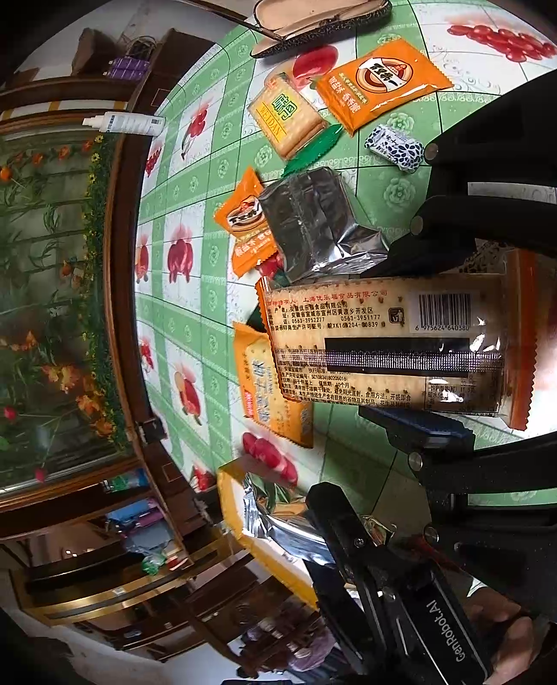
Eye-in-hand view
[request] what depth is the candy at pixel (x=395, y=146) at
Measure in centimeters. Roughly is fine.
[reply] roughly 11 centimetres
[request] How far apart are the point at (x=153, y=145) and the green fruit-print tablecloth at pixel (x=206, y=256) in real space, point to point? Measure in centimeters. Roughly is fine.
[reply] roughly 39 centimetres
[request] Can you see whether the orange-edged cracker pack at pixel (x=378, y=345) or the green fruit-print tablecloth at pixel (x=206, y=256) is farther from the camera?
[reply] the green fruit-print tablecloth
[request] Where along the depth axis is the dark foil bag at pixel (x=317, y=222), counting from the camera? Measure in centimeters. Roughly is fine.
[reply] roughly 14 centimetres
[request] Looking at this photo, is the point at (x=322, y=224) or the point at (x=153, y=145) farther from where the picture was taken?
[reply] the point at (x=153, y=145)
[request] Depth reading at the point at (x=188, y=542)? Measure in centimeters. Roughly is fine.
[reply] roughly 146 centimetres
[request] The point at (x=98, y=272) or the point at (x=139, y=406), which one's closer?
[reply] the point at (x=98, y=272)
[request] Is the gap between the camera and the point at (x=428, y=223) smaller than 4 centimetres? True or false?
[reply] false
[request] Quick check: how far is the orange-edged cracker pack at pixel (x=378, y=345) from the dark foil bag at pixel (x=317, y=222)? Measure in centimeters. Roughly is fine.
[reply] roughly 9 centimetres
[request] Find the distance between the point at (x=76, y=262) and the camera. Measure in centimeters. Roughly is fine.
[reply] roughly 83 centimetres
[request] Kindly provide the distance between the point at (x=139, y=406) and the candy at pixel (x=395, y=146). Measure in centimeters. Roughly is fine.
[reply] roughly 139 centimetres
